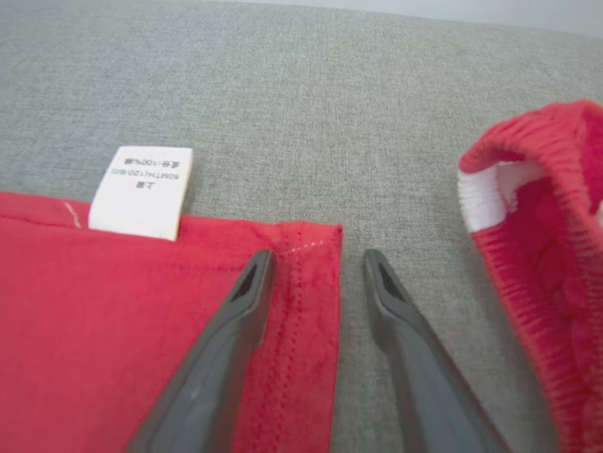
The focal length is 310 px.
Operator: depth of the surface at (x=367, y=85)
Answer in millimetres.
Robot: 144 mm
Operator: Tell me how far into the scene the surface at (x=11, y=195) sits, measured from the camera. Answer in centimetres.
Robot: 10.9 cm
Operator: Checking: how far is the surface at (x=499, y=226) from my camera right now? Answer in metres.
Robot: 0.084 m
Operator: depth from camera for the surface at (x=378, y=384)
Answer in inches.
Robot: 3.3 in
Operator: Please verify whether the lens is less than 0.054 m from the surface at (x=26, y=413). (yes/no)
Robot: no
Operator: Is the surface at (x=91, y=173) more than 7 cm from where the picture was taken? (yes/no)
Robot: yes
